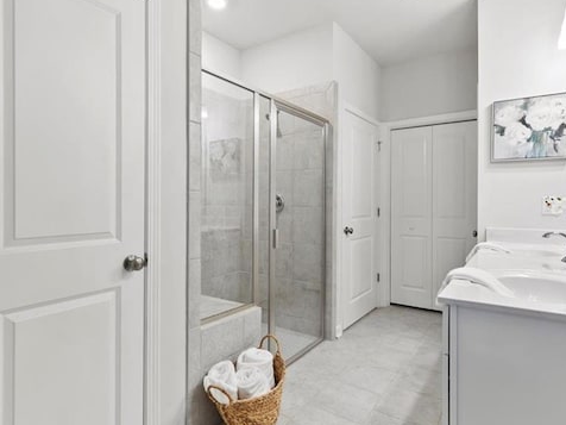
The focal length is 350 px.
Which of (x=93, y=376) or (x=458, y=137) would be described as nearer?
(x=93, y=376)

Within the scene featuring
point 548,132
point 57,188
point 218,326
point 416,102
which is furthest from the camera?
point 416,102

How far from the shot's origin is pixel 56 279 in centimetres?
115

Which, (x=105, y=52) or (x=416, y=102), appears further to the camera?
(x=416, y=102)

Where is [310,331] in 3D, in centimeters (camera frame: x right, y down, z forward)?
(23, 97, 287)

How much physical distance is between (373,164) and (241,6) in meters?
1.97

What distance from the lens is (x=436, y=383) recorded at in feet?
7.14

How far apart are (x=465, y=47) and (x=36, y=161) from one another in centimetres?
366

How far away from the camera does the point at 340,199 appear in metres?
3.02

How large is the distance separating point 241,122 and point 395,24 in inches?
70.4

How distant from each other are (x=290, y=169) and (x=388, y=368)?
1.56 m

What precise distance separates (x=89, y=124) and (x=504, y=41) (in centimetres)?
274

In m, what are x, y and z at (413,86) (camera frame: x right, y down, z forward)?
(1.39, -1.34, 3.69)

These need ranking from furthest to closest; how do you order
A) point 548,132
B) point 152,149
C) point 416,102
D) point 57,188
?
point 416,102, point 548,132, point 152,149, point 57,188

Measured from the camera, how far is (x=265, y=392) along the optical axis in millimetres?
1682

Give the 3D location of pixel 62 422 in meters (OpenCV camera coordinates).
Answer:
(-0.73, 0.70, 1.18)

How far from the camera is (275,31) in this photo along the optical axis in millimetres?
3061

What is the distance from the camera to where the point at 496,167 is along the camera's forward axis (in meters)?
2.50

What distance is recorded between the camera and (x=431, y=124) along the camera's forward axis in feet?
11.7

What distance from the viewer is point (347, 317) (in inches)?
125

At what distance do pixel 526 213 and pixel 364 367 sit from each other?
1530mm

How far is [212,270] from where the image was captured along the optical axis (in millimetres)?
1993

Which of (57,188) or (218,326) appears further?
(218,326)
